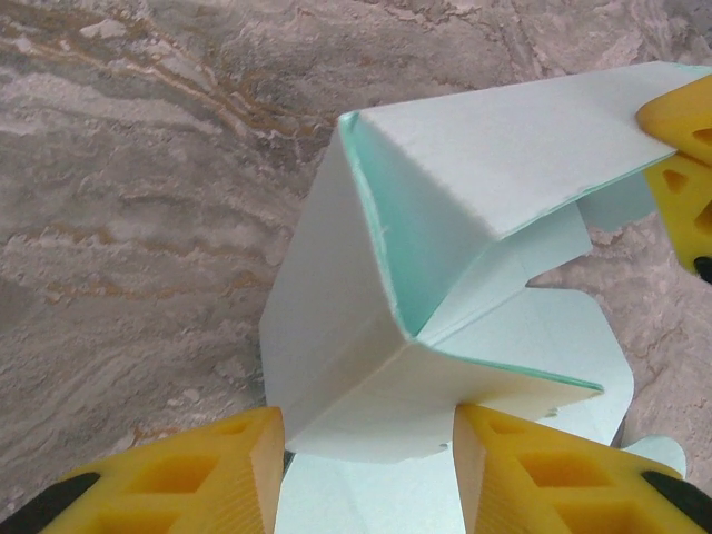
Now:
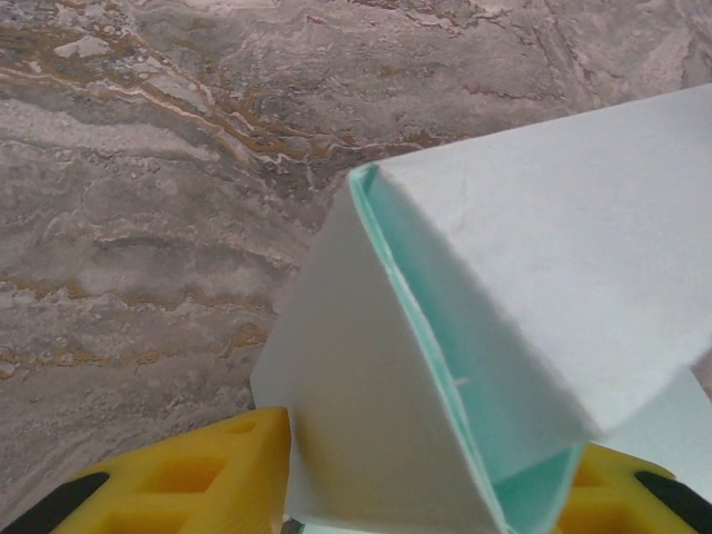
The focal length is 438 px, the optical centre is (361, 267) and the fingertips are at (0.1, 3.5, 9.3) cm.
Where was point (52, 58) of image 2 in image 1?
[78, 38]
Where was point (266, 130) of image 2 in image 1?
[261, 109]
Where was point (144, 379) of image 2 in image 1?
[162, 311]
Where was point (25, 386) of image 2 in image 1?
[68, 310]
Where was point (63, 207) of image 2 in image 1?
[93, 168]
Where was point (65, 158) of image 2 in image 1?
[92, 126]
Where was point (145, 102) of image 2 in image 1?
[157, 81]
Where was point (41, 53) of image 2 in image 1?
[69, 33]
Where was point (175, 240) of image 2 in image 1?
[185, 200]
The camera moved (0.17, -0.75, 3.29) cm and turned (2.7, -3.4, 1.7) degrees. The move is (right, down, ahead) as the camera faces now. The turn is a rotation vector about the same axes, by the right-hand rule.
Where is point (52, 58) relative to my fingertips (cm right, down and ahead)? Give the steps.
In image 1: (78, 38)
Lens distortion: small
Corrected for the turn = (78, 38) rotated by (-2.7, 3.4, -1.7) degrees = (113, 79)
Parallax in x = 113 − 52 = 61 px
Pixels from centre = 113 − 361 = -248 px
Depth = (focal length × move right − pixels from centre × move ahead) ÷ parallax = (438 × 0.17 − (-248) × 3.29) ÷ 61 = (74.46 − (-815.92)) ÷ 61 = 890.38 ÷ 61 = 14.6 cm
Right of the camera ≈ -10.4 cm
Down from the camera ≈ -7.1 cm
Offset = (right, down, depth) − fingertips = (-10.4, -7.1, 14.6) − (0.1, 3.5, 9.3) = (-10.5, -10.6, 5.3) cm
Would closing now pinch that exact spot? no
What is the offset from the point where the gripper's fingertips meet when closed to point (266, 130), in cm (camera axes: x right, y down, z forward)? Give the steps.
In image 1: (261, 109)
Lens distortion: small
Corrected for the turn = (261, 109) rotated by (-2.7, 3.4, -1.7) degrees = (285, 136)
Parallax in x = 285 − 266 = 19 px
Pixels from centre = 285 − 361 = -76 px
Depth = (focal length × move right − pixels from centre × move ahead) ÷ parallax = (438 × 0.17 − (-76) × 3.29) ÷ 19 = (74.46 − (-250.04)) ÷ 19 = 324.5 ÷ 19 = 17.1 cm
Right of the camera = (x − centre x) × depth ÷ focal length = (266 − 361) × 17.1 ÷ 438 = -3.7 cm
Down from the camera = (y − centre y) × depth ÷ focal length = (130 − 267) × 17.1 ÷ 438 = -5.3 cm
Offset = (right, down, depth) − fingertips = (-3.7, -5.3, 17.1) − (0.1, 3.5, 9.3) = (-3.8, -8.8, 7.8) cm
Would closing now pinch that exact spot? no
